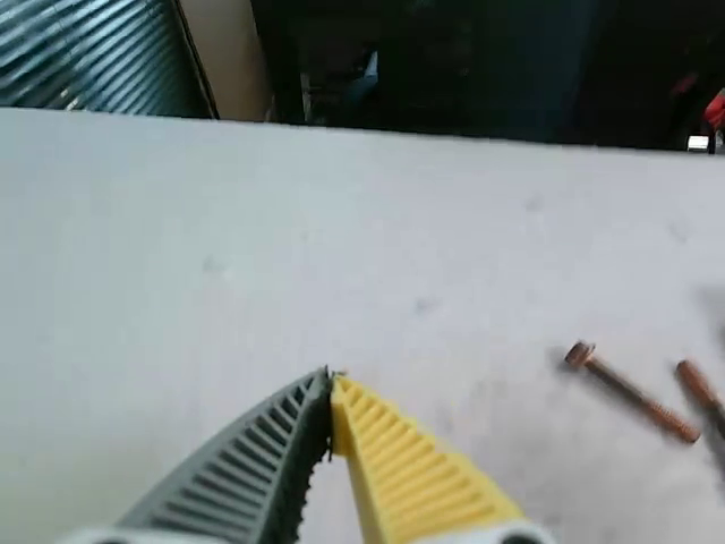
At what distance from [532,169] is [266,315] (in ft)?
0.903

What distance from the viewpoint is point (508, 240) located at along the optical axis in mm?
382

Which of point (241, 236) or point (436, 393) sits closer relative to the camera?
point (436, 393)

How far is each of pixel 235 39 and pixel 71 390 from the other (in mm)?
1214

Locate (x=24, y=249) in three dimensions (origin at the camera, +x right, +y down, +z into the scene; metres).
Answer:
(-0.243, -0.016, 0.367)

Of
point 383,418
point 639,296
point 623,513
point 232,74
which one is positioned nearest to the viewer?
point 383,418

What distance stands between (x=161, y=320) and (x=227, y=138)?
22.5 cm

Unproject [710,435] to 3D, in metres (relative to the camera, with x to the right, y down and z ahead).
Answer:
(0.182, 0.086, 0.268)

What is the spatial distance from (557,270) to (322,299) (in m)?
0.166

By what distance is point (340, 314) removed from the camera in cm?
32.6

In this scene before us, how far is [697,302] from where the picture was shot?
1.116ft

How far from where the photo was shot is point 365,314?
1.071ft

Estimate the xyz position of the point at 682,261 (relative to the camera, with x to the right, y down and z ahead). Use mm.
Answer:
(229, -8, 369)

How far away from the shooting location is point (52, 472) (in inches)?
9.89

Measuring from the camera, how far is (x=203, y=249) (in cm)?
36.9

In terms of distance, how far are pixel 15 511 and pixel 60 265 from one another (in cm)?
17.3

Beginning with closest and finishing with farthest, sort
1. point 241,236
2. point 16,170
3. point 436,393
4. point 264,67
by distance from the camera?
point 436,393 → point 241,236 → point 16,170 → point 264,67

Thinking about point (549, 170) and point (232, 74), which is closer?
point (549, 170)

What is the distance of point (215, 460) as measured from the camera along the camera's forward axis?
91mm

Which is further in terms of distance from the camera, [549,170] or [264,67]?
[264,67]

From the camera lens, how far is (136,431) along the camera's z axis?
267 millimetres

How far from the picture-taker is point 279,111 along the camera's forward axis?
1.666 meters

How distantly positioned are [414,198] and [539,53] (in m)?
0.200
